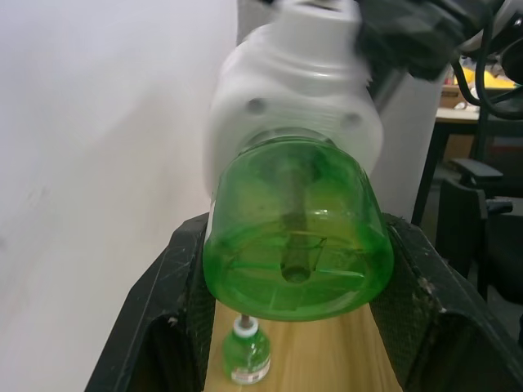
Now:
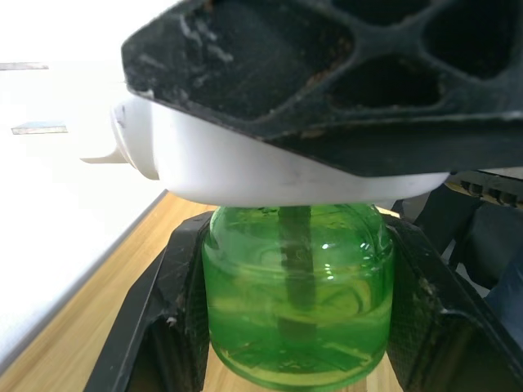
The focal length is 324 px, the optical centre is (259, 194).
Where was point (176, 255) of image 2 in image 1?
on the gripper
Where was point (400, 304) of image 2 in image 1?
on the gripper
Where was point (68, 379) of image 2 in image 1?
out of view
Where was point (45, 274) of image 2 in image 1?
hidden
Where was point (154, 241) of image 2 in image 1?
hidden
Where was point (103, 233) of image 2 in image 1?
hidden
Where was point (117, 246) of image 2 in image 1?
hidden
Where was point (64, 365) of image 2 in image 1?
out of view
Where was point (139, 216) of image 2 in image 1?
hidden
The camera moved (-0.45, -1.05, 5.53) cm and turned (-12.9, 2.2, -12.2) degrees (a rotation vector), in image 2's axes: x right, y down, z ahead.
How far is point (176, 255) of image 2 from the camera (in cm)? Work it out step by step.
In image 1: it moves with the camera, so can't triangulate
Depth ~ 6.7 cm
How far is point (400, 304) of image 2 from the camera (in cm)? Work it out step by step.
In image 1: it moves with the camera, so can't triangulate
Depth ~ 6.5 cm
